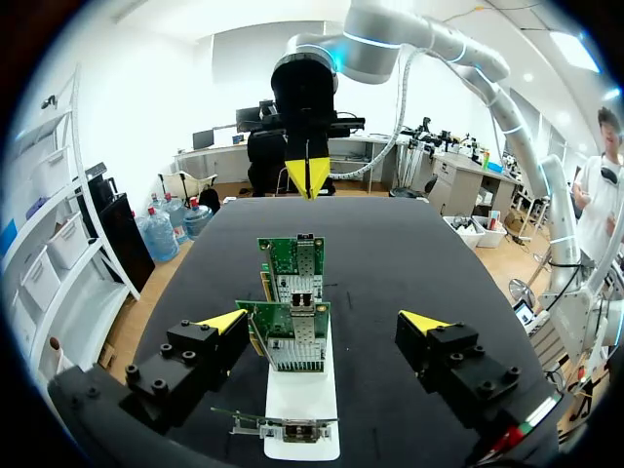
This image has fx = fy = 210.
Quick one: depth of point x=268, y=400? Approx. 175 mm
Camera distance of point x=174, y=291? Approx. 304 mm
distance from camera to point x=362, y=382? Approx. 202 mm
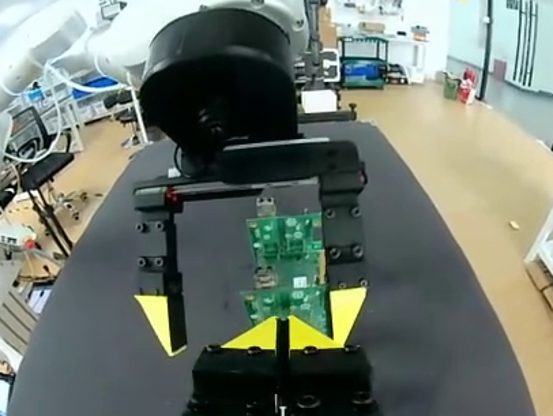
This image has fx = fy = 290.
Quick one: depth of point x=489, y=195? Approx. 1562 mm
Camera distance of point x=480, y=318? Approx. 273 mm
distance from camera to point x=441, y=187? Approx. 1687 mm
